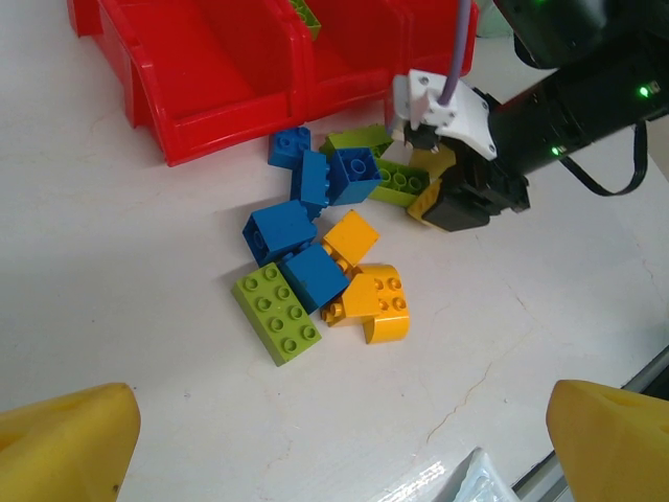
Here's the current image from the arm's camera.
1. Would someone who claims the red tray seen at (216, 73) lies left of the image centre be mistaken?
no
2. Scanning the photo from top to bottom, which of the green brick seen at (270, 305) or the blue brick seen at (277, 229) would you reach last?
the green brick
3. If the green lego seen at (402, 183) rolls and bumps the blue brick seen at (277, 229), does the blue brick seen at (277, 229) get pushed left or right as the camera sees it?
left
4. Which direction, as seen by the camera, would carry the green lego seen at (402, 183) toward the green brick seen at (270, 305) rather than away from it: right or left?
left
